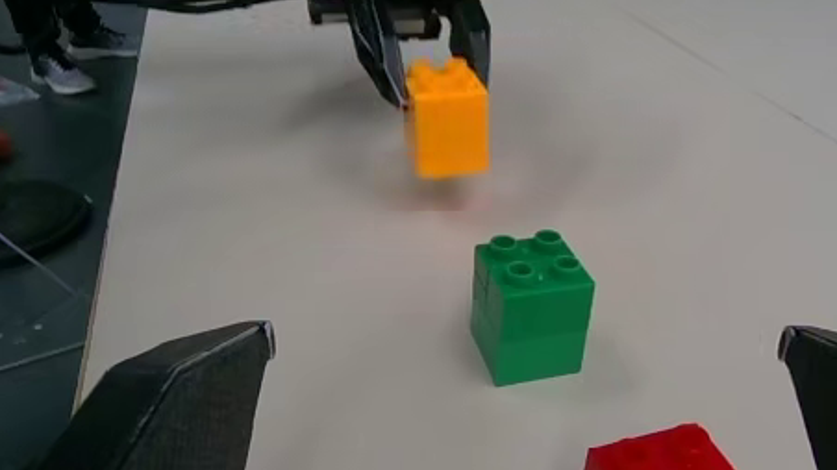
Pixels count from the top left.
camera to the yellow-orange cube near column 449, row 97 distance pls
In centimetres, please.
About 28.5 centimetres from the camera.
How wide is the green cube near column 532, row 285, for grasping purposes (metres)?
Just about 0.039 metres.
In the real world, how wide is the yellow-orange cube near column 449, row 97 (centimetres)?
Best guess: 3.2 centimetres.
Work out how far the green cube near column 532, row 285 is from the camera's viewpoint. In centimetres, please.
Approximately 22.0 centimetres.
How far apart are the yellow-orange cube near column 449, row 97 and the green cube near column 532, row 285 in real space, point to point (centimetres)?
It comes to 10.3 centimetres.
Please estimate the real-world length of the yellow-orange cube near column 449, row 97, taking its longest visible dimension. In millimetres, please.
About 46 millimetres, I think.
